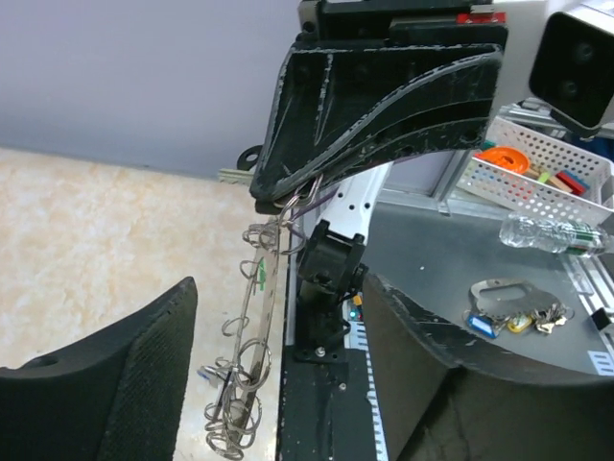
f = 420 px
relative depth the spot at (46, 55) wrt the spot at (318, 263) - 15.9 cm
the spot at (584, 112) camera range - 19.1 cm
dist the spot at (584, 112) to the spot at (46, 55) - 77.4 cm
